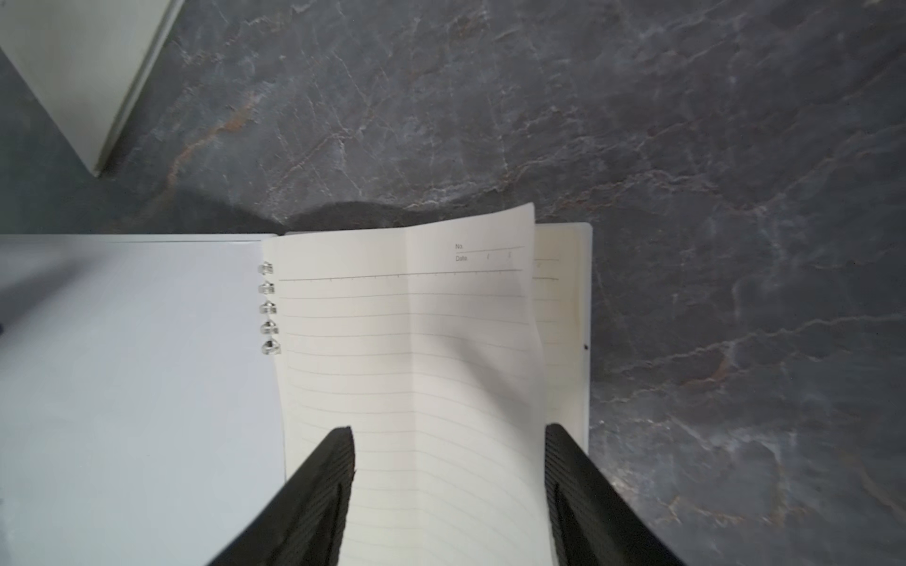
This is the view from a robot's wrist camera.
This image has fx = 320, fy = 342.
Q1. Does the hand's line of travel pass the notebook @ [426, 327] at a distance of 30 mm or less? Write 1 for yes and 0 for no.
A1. 1

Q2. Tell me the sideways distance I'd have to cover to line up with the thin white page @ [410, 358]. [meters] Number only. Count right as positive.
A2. -0.017

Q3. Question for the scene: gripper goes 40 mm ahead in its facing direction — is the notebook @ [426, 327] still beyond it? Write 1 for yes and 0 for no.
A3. 1

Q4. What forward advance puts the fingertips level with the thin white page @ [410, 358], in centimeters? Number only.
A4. 5.2

